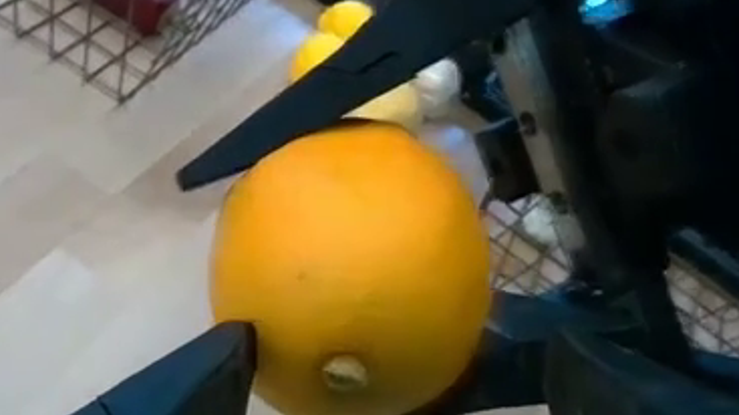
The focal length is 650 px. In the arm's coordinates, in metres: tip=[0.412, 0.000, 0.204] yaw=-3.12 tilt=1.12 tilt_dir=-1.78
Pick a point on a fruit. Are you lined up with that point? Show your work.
Fruit: at (353, 274)
Spot straight below the gripper: (378, 353)
Offset right in the image ≈ -0.009 m
Offset up in the image ≈ 0.007 m
Image right, in the arm's axes = (cos(yaw), sin(yaw)) = (cos(-3.12), sin(-3.12)) = (-1.000, -0.022)
Image up, in the arm's axes = (-sin(yaw), cos(yaw)) = (0.022, -1.000)
Move = offset right × image right + offset up × image up = -0.009 × (-1.000, -0.022) + 0.007 × (0.022, -1.000) = (0.009, -0.007) m
Target = tip + move = (0.412, 0.000) + (0.009, -0.007) = (0.421, -0.007) m
Distance to move = √(0.009² + (-0.007)²) = 0.011 m
Lined up (within 0.02 m)? 0.011 < 0.02, so yes
